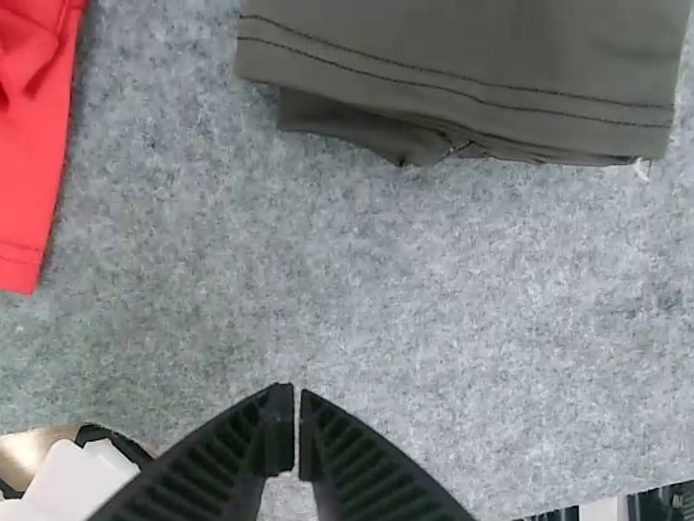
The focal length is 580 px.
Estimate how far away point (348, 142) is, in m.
0.23
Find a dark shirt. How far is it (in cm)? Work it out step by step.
Pixel: (465, 65)
Endpoints: (265, 83), (675, 83)
Span in the image = 675 - 265 = 410 px
True span ≈ 14.2 cm
Depth = focal length × true span / span in the image = 580 × 14.2 / 410 = 20.1 cm
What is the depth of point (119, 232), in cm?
22.3
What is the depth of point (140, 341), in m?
0.23
